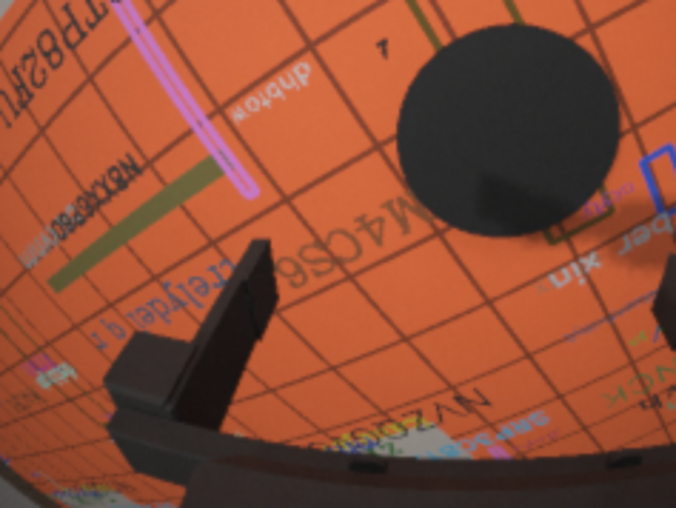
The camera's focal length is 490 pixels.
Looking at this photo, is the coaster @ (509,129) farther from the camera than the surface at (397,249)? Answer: No
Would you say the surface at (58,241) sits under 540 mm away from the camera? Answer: Yes
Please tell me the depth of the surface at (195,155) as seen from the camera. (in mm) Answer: Its depth is about 209 mm.
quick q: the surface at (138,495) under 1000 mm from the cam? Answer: Yes
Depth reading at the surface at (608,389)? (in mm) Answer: It's roughly 264 mm from the lens.
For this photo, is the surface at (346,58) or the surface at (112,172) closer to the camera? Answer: Looks like the surface at (346,58).
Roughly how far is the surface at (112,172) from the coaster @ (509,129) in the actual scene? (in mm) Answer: roughly 186 mm
